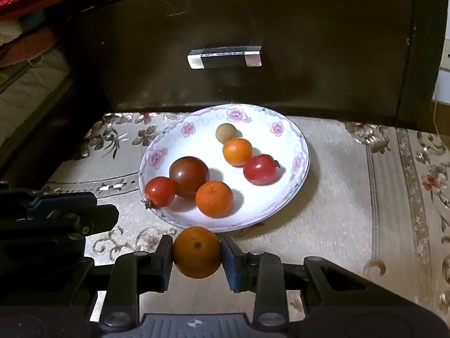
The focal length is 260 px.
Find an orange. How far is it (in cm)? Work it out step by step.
Pixel: (197, 252)
Edges: (197, 227), (197, 279)
Span in pixels = 279 - 227 = 52 px
Real span: about 2.8 cm
Depth = focal length * real span / span in pixels = 260 * 2.8 / 52 = 14.0 cm
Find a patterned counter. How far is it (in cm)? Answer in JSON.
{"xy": [337, 205], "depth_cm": 22.9}
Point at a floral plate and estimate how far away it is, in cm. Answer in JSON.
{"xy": [266, 212], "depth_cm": 21.4}
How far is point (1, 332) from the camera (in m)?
0.04
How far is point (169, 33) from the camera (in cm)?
29.6
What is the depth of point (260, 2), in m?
0.23
